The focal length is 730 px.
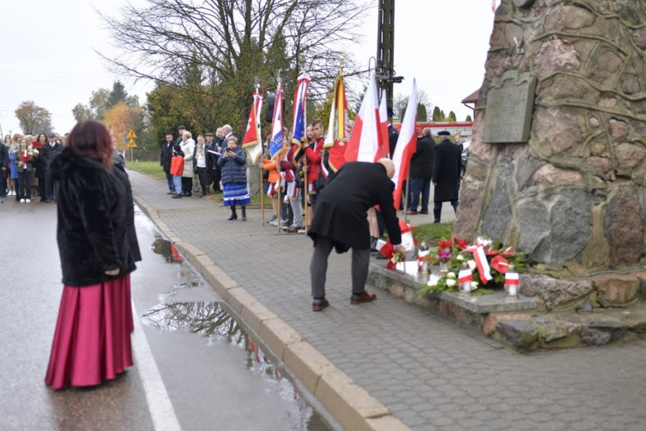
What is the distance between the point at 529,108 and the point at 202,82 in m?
22.7

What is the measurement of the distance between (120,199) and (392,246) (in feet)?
12.1

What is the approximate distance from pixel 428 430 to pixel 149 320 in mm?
4209

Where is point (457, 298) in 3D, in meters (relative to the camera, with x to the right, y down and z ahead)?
(1.24, 0.76, 6.67)

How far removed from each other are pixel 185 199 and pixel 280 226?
388 inches

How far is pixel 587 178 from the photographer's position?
6.81 m

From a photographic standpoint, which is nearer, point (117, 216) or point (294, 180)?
point (117, 216)

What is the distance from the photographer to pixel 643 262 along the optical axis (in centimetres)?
699

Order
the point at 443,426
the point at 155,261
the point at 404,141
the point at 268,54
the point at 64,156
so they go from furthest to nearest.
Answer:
the point at 268,54 > the point at 155,261 > the point at 404,141 > the point at 64,156 > the point at 443,426

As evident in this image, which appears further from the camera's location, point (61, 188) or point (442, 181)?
point (442, 181)

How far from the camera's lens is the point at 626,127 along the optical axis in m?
7.00

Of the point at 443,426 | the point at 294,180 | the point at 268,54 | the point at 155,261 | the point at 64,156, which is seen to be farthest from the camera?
the point at 268,54

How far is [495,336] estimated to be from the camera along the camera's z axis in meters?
6.23

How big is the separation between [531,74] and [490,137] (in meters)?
0.88

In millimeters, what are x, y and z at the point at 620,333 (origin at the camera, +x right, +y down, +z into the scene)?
(2531, 1004, 6113)

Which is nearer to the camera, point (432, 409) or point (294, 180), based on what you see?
point (432, 409)

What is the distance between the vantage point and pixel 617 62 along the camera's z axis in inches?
274

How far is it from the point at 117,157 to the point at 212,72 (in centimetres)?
2181

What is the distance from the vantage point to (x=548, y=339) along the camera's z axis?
5939mm

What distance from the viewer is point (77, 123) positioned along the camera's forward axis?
5473mm

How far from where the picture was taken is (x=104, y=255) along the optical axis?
5.46 m

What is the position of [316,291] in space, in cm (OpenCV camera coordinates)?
(-7, 79, 757)

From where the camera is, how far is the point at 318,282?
297 inches
